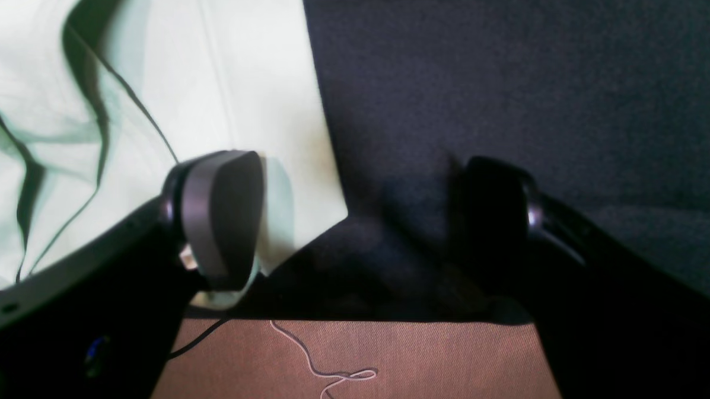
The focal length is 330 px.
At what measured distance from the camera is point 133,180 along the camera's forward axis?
14.4 cm

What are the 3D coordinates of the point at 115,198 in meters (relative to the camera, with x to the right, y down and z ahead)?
(-0.108, -0.001, 0.147)

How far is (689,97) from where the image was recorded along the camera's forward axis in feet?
0.385

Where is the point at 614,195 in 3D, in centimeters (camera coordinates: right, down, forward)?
(10.6, -0.1, 13.1)

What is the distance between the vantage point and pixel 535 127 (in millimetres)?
126

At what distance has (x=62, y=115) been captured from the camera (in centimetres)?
11.8

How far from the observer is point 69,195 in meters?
0.147

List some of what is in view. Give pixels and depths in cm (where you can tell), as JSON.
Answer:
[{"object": "T-shirt", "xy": [245, 97], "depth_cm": 13.2}, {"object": "thin cable", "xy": [334, 375]}]

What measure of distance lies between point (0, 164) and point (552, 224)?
20.8 cm

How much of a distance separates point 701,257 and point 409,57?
151 millimetres

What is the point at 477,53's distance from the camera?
120 mm

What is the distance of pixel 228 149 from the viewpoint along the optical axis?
13.9 centimetres

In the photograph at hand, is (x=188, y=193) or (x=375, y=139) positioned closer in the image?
(x=188, y=193)

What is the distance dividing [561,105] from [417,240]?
7.7 cm

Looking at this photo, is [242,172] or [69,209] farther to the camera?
[69,209]

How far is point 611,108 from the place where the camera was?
0.121 meters

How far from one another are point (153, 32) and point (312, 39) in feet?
0.207

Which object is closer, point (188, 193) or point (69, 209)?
point (188, 193)
